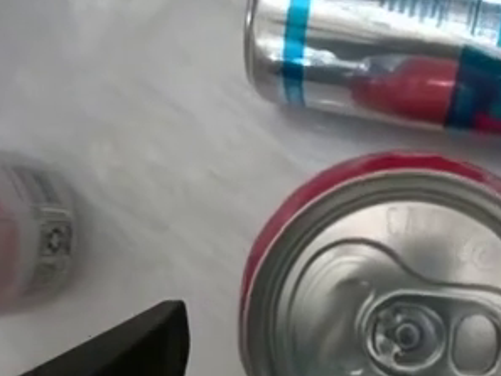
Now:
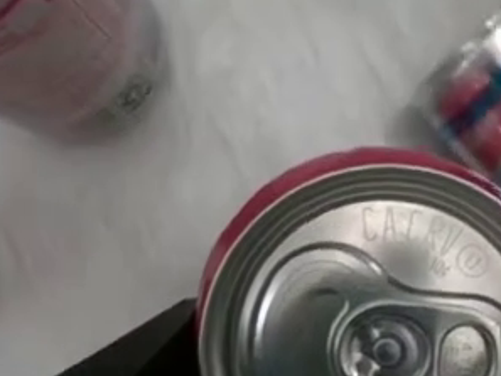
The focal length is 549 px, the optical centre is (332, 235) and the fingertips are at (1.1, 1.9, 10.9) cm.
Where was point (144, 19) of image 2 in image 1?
[15, 183]
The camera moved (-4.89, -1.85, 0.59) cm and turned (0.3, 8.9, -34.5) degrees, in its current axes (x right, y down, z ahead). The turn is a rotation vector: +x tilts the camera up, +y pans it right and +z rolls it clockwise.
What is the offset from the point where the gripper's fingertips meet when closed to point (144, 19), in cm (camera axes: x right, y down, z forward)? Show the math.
Match in image 1: (15, 183)
Lens distortion: small
With the camera's turn undone = (15, 183) rotated by (-0.3, -8.9, 34.5) degrees = (-8, -33)
Disparity in x = -8 - 144 = -152 px
Pixels from centre = -8 - 332 = -340 px
Depth = (focal length * move right - pixels from centre * move ahead) / disparity = (549 * (-4.89) - (-340) * 0.59) / (-152) = (-2684.61 - (-200.6)) / (-152) = -2484.01 / (-152) = 16.3 cm
Right of the camera = (x - centre x) * depth / focal length = (144 - 332) * 16.3 / 549 = -5.6 cm
Down from the camera = (y - centre y) * depth / focal length = (19 - 235) * 16.3 / 549 = -6.4 cm
From the fingertips = (right, down, depth) - fingertips = (-5.6, -6.4, 16.3) - (1.1, 1.9, 10.9) = (-6.7, -8.3, 5.4) cm
Would the fingertips close on that exact spot? no
